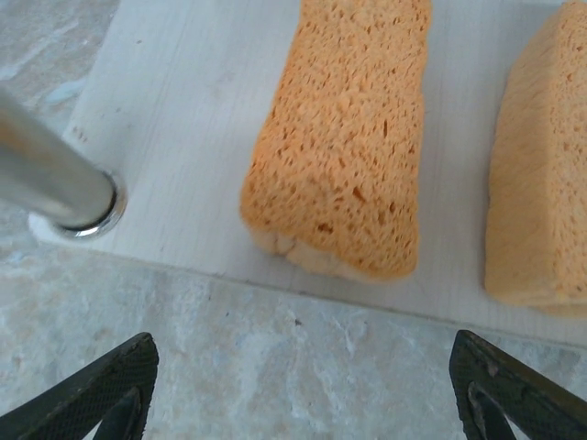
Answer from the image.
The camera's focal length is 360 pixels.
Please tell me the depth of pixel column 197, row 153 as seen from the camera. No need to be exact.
approx. 14 centimetres

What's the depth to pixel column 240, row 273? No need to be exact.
approx. 13 centimetres

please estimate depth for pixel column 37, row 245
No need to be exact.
approx. 20 centimetres

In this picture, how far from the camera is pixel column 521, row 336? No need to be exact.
approx. 13 centimetres

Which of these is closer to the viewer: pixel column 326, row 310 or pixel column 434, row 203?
pixel column 434, row 203

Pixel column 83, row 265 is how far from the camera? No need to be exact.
approx. 20 centimetres

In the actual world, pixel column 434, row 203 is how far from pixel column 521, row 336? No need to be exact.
approx. 6 centimetres

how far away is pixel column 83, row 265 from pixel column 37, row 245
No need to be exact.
approx. 3 centimetres

